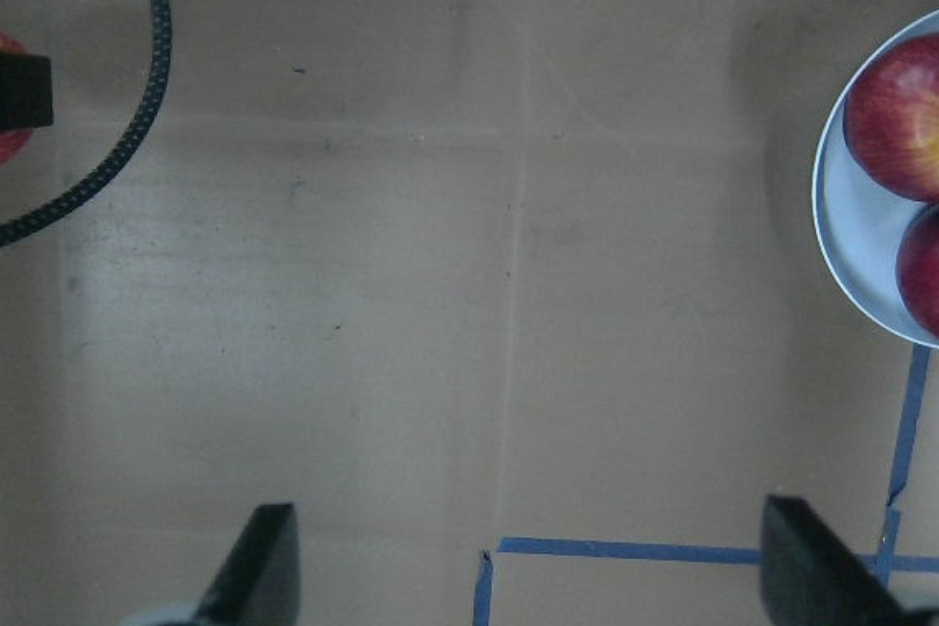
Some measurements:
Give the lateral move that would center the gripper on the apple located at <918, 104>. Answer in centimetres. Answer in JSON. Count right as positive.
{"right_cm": 18.6}
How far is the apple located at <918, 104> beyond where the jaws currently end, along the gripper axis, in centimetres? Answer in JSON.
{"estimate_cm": 18.4}
